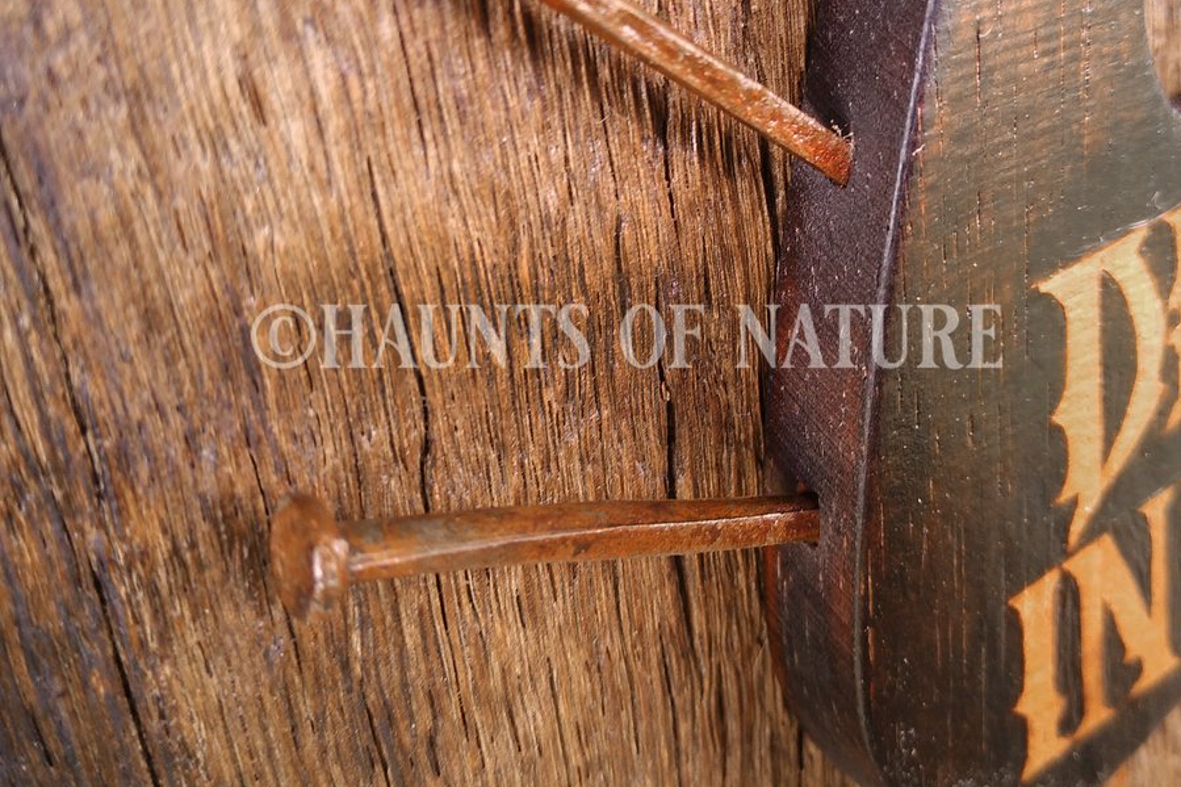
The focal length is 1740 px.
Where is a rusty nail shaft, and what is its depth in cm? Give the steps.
Position in the image: (514, 538)
Edge pixels: (273, 557), (816, 514)
Span in the image = sqrt((816 - 273)**2 + (557 - 514)**2) = 545 px
True span ~ 3.2 cm
Depth = focal length * true span / span in the image = 1740 * 3.2 / 545 = 10.2 cm
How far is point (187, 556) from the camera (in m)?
0.109
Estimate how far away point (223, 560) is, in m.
0.110
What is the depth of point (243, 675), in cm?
11.3
